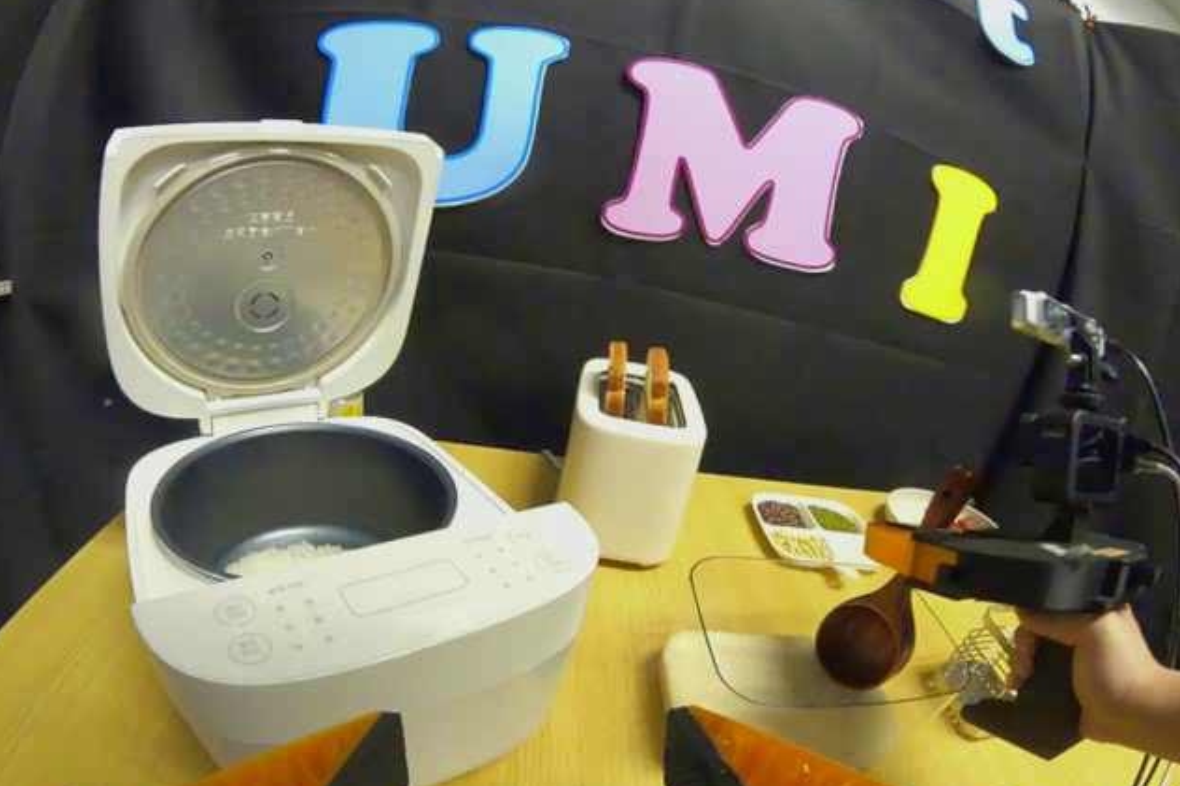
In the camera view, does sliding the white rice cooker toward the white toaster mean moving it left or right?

Right.

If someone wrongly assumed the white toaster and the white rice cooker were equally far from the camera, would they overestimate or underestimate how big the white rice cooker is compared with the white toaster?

Overestimate.

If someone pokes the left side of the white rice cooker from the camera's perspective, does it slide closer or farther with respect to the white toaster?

Closer.

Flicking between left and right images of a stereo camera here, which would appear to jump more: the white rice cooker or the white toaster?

The white rice cooker.

